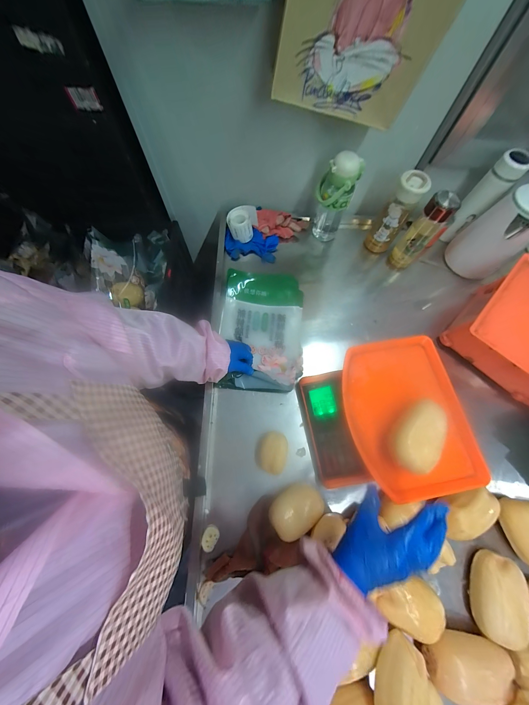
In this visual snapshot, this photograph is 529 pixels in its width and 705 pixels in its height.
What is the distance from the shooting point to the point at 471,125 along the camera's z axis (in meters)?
0.529

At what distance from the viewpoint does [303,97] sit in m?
0.448

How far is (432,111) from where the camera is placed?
1.694ft

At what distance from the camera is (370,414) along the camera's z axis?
0.472 m

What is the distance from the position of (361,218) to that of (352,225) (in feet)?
0.143

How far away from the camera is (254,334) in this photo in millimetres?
627

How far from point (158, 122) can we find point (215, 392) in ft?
2.811

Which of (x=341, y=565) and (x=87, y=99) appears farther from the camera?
(x=87, y=99)

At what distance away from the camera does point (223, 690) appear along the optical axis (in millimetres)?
224

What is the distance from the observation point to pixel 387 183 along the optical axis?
680mm

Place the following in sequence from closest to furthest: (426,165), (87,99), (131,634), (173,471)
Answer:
(131,634)
(173,471)
(87,99)
(426,165)

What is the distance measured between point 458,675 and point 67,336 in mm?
751

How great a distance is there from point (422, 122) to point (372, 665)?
104.5 cm

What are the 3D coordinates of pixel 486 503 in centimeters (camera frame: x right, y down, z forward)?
(43.3, 29.4, 46.6)

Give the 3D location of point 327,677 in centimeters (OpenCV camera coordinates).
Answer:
(6.8, 34.7, 25.5)

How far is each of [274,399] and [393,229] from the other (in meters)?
0.556

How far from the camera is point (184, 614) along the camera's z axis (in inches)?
11.58

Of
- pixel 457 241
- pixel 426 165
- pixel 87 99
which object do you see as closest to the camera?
pixel 87 99

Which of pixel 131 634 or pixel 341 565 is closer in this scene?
pixel 131 634

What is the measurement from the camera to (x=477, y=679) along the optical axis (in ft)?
1.245

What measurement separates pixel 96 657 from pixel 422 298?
1051 millimetres

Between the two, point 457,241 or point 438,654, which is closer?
point 438,654

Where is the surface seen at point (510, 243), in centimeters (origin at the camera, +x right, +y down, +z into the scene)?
(60.1, -26.7, 58.5)
